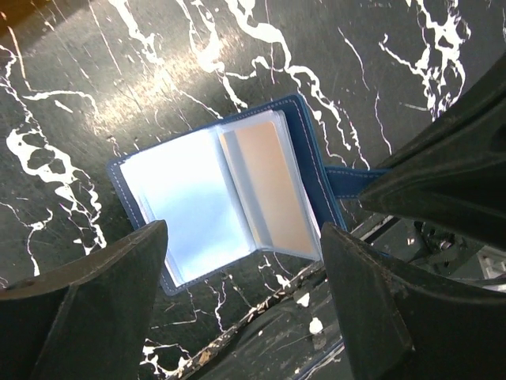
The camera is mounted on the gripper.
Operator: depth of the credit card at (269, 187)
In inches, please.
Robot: 7.6 inches
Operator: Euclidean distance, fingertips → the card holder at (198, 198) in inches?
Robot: 2.9 inches
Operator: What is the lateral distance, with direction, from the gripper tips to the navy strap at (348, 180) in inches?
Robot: Right: 2.1 inches
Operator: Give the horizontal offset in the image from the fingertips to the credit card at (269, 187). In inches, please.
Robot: Right: 0.6 inches
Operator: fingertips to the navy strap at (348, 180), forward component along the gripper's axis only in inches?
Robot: 0.9 inches
